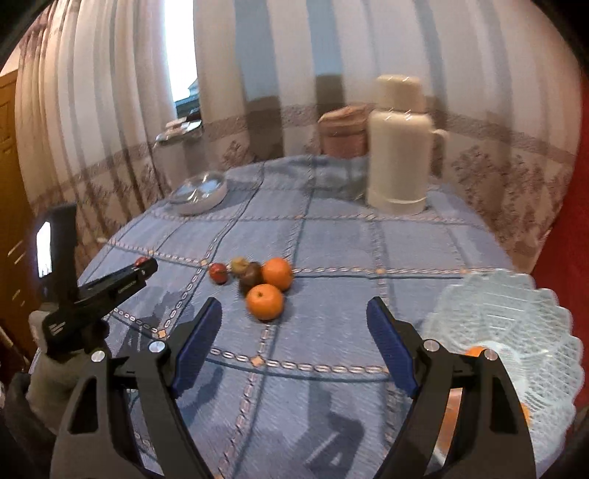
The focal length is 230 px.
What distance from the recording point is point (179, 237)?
39.0 centimetres

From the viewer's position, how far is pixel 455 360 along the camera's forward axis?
0.202 feet

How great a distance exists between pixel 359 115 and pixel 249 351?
38.8cm

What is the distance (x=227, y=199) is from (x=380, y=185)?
0.335 metres

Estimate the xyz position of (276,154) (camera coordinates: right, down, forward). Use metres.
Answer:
(-0.045, -0.249, 0.620)

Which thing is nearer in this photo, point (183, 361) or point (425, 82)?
point (183, 361)

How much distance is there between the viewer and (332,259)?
299 millimetres

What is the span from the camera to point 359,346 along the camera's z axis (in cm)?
19.7

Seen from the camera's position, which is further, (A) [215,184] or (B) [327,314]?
(A) [215,184]

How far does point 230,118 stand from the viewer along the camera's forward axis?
547mm

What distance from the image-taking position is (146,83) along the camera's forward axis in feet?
1.493

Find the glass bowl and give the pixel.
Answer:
(515, 324)

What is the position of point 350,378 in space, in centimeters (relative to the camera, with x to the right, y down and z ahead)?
(5.2, 12.3, 17.2)

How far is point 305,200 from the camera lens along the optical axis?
44.9cm

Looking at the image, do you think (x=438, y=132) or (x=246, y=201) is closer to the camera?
(x=438, y=132)

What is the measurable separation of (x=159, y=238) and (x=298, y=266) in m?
0.285

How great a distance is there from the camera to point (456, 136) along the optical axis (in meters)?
0.436

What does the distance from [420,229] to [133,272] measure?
393 millimetres
